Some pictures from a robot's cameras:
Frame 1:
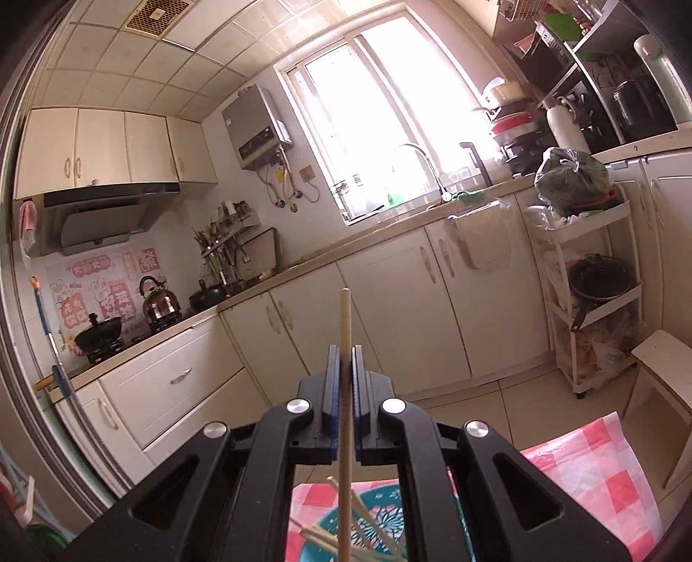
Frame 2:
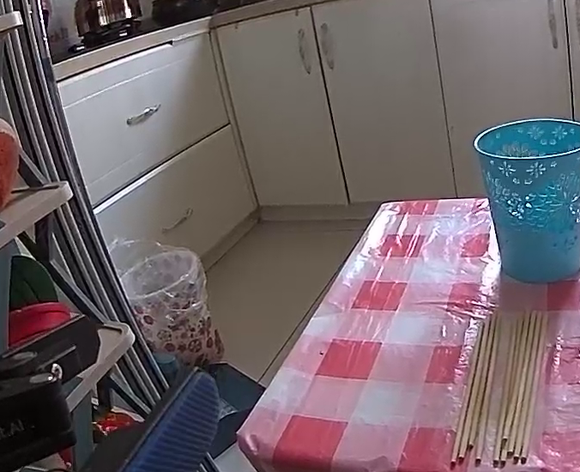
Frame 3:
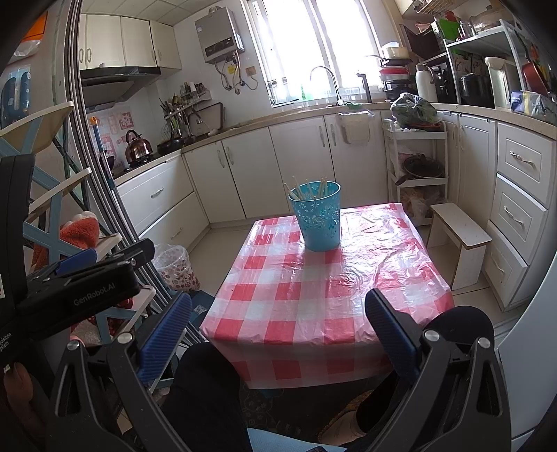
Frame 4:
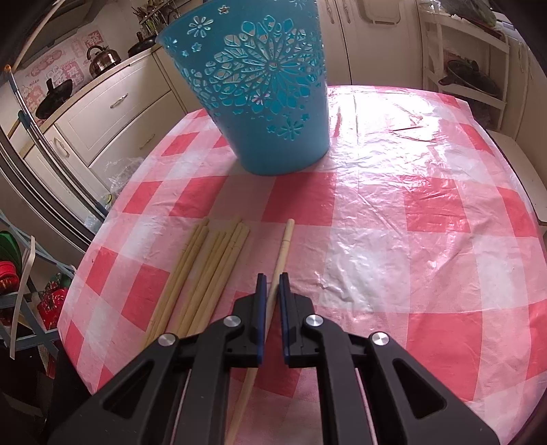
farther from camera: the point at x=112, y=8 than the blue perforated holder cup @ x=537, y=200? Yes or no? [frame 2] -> yes
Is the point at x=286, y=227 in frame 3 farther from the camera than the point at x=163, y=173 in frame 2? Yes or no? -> no
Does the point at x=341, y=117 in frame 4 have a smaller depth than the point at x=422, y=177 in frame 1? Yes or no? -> yes
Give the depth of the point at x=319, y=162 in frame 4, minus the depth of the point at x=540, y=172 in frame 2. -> -0.29 metres
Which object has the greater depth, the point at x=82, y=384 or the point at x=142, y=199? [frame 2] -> the point at x=142, y=199
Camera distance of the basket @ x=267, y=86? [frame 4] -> around 0.12 metres
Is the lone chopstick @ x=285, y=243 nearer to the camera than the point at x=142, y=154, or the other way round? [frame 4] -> the lone chopstick @ x=285, y=243
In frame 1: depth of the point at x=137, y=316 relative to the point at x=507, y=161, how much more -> around 0.24 metres
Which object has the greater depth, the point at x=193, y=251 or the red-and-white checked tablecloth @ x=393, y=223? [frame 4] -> the point at x=193, y=251
